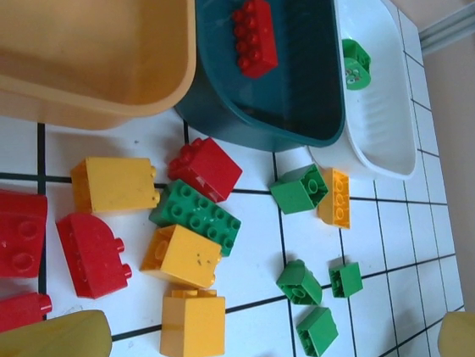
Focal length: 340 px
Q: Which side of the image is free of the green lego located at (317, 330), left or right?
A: Left
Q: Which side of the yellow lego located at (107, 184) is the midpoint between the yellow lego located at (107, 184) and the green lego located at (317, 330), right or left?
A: Right
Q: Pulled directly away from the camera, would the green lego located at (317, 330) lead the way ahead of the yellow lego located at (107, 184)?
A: Yes
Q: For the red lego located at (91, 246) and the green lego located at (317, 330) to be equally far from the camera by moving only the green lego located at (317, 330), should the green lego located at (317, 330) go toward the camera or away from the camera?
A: Toward the camera
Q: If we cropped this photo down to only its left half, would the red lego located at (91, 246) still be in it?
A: Yes
